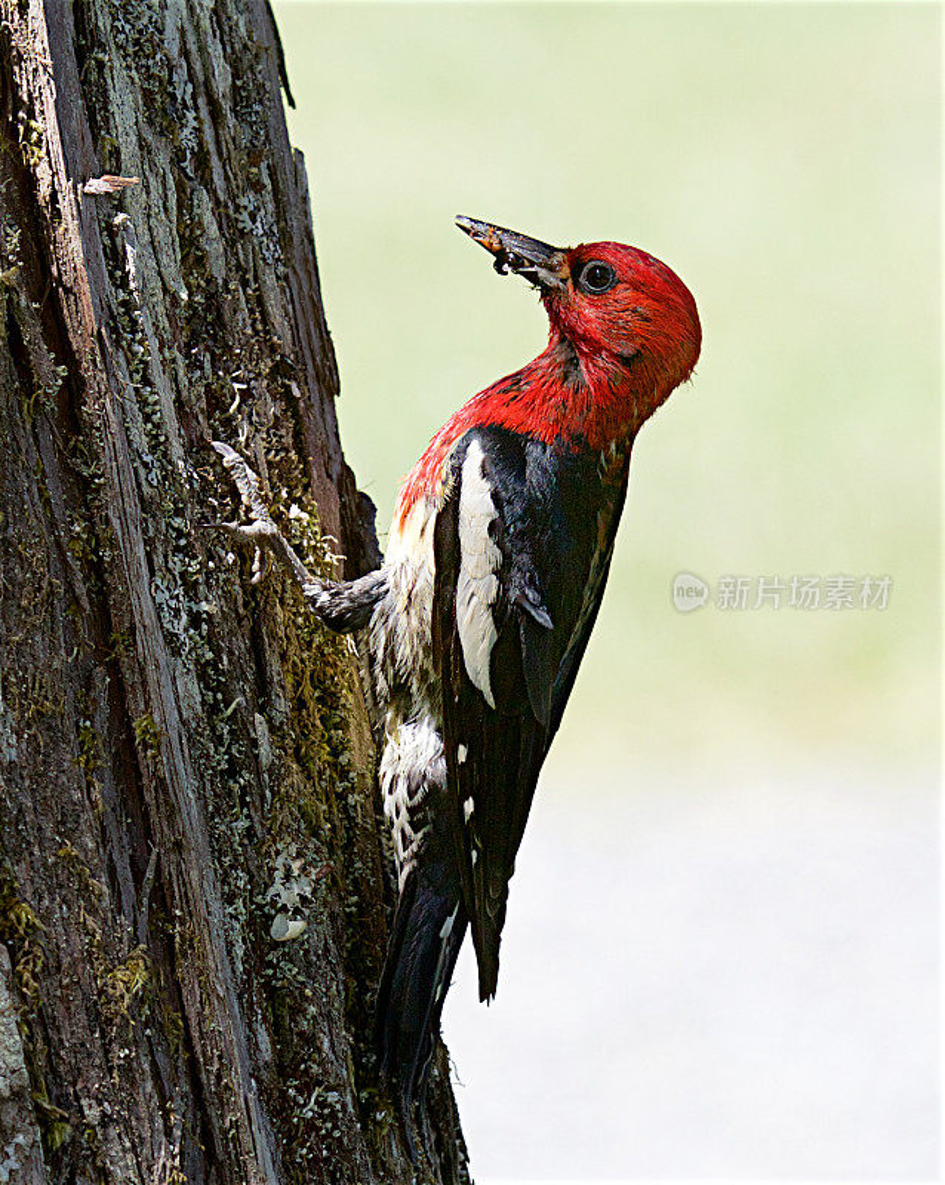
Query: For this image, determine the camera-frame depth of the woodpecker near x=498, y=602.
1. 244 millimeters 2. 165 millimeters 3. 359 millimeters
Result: 3
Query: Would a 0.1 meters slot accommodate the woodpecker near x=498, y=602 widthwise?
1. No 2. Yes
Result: 2
